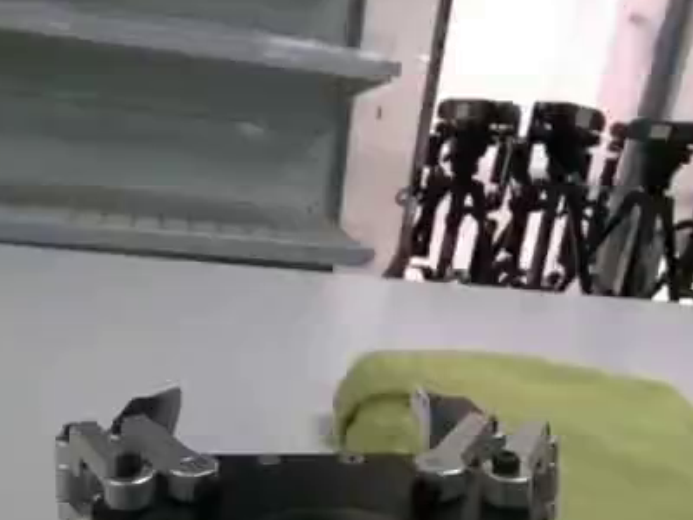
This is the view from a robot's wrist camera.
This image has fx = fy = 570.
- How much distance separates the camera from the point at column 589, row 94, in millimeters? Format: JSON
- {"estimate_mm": 1900}
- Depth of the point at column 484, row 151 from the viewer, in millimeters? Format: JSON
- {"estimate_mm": 1341}
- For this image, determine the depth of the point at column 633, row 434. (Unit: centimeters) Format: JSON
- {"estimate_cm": 35.4}
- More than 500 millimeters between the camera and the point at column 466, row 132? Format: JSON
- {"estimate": true}
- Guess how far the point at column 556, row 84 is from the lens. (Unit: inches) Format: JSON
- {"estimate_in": 72.8}
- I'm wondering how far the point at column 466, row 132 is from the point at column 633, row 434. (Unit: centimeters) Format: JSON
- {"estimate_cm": 103.8}
